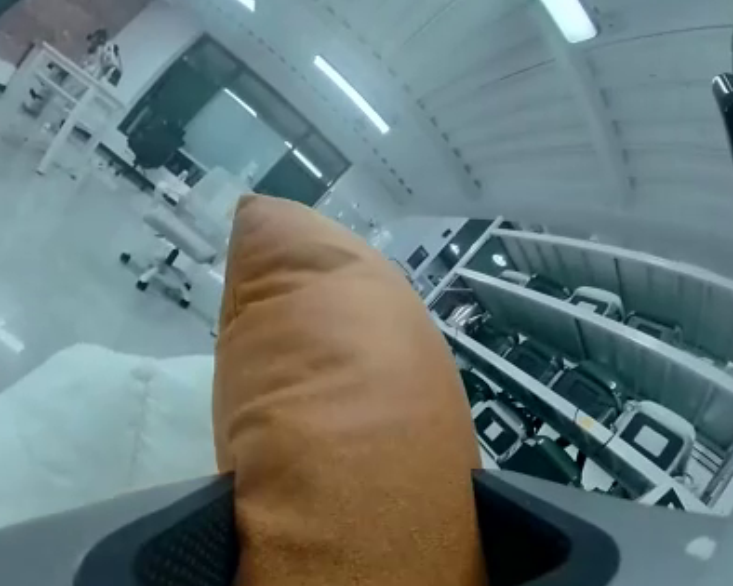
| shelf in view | Y |
